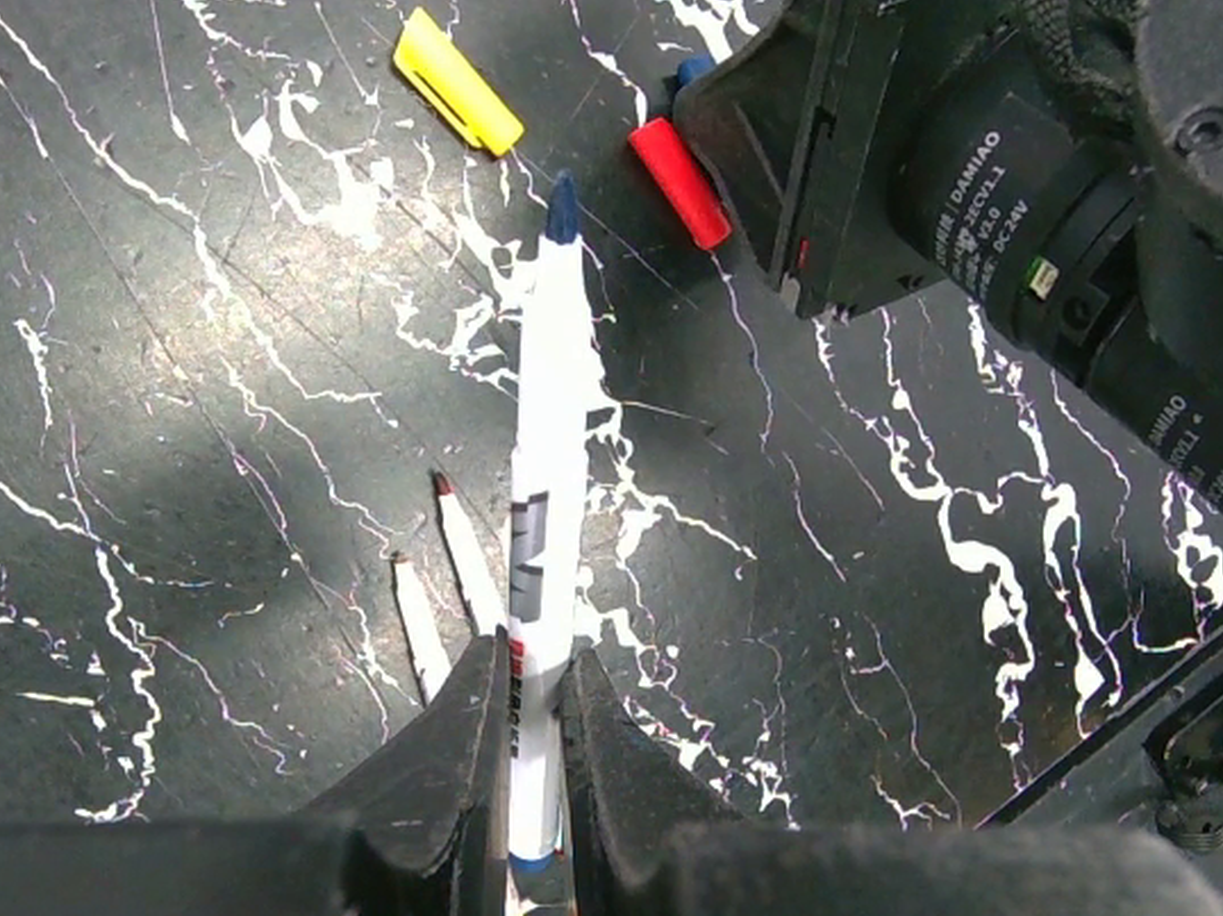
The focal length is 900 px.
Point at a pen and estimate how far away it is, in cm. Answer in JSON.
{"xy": [555, 342], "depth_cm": 10.2}
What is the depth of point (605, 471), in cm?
28.4
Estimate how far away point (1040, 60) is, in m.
0.159
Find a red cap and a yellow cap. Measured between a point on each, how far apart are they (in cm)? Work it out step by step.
Red cap: pixel (658, 142), depth ~ 26.5 cm
Yellow cap: pixel (423, 57), depth ~ 24.0 cm
Offset in the image plane ~ 6.7 cm
Depth offset = 26.5 - 24.0 = 2.5 cm
Straight-line distance = sqrt(offset in the image plane**2 + depth offset**2) = sqrt(6.7**2 + 2.5**2) = 7.2 cm
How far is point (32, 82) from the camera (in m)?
0.219
